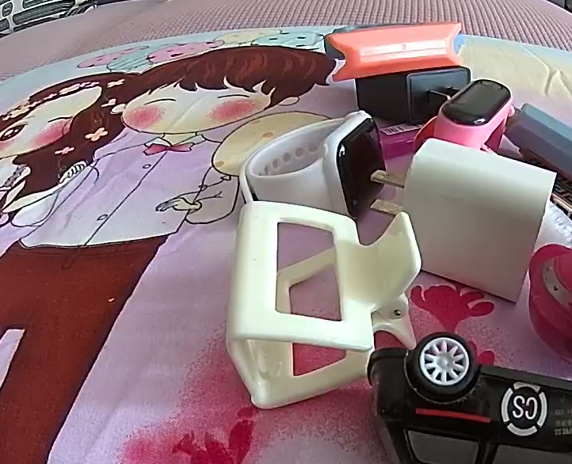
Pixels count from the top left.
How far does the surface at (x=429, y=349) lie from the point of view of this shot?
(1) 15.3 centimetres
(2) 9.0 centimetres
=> 2
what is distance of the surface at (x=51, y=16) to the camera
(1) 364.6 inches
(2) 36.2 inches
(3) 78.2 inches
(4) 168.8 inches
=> 2
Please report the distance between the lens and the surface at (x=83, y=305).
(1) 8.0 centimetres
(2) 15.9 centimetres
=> 2
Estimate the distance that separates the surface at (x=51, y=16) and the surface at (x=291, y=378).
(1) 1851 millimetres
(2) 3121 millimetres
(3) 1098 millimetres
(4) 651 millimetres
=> 3
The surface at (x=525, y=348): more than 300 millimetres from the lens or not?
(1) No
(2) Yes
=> 1
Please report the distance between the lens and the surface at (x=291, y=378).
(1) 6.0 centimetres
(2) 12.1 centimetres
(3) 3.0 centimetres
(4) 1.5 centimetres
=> 2
